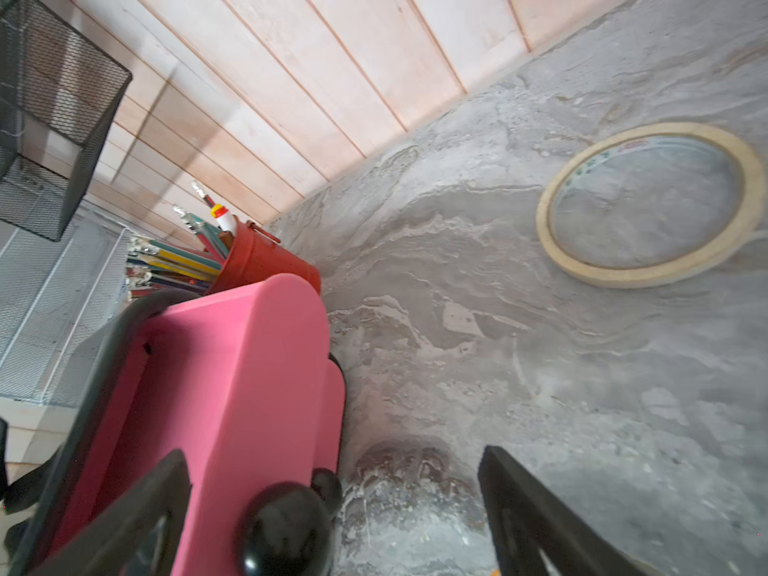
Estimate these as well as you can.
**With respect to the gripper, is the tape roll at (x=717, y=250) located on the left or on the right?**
right

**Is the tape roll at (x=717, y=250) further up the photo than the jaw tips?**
yes

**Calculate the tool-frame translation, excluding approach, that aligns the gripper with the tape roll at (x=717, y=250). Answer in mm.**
right 170 mm; up 35 mm

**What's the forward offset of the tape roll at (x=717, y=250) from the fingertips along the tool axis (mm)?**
roughly 75 mm

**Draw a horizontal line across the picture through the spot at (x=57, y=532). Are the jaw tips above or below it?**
above

